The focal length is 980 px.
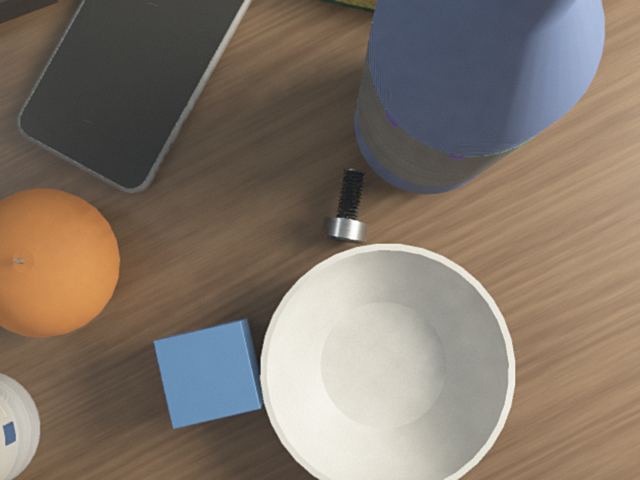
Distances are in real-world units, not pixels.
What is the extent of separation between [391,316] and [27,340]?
18.7 centimetres

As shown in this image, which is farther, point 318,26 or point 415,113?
point 318,26

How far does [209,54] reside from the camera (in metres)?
0.501

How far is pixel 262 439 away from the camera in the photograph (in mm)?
500

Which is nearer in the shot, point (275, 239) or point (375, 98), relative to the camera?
point (375, 98)

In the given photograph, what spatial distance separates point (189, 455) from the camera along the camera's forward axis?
1.640ft

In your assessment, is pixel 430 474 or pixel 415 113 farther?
pixel 430 474

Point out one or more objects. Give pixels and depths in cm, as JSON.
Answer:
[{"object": "cube", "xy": [209, 373], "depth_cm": 46.0}]

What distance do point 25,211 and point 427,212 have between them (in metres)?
0.199

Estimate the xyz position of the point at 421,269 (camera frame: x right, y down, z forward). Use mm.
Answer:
(50, 14, 480)

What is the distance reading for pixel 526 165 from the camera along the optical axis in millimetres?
506

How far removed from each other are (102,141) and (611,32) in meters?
0.269

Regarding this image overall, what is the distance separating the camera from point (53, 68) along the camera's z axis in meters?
0.501

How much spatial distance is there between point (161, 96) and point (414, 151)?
6.78 inches

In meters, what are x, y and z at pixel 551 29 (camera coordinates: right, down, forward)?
(0.064, -0.058, 0.271)

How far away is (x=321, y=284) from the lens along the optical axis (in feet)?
1.572

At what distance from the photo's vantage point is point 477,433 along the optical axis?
0.473m

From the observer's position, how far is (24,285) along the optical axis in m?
0.439
